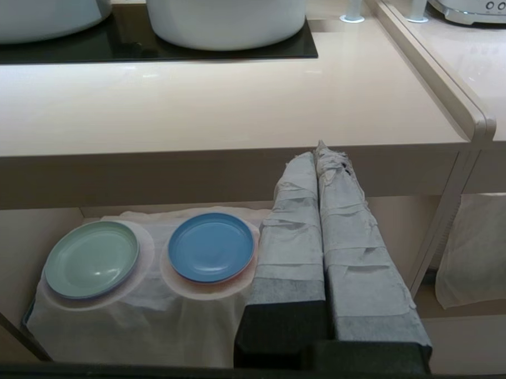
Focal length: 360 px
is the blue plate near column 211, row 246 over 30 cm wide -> no
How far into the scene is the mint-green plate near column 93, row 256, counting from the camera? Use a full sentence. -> The distance between the lens and the mint-green plate near column 93, row 256 is 81.2 cm.
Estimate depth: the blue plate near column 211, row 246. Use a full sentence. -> The distance from the camera to the blue plate near column 211, row 246 comes out to 83.4 cm.
